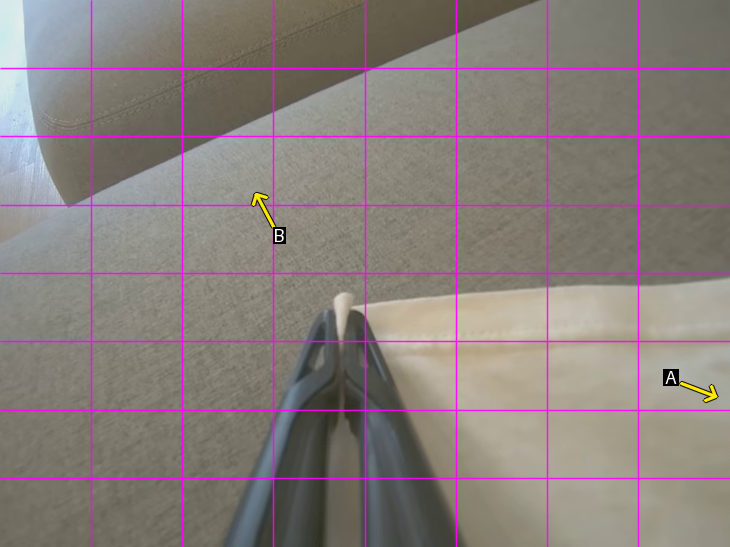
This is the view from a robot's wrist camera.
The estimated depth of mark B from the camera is 15.2 cm.
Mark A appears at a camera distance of 8.1 cm.
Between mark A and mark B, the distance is 15.2 cm.
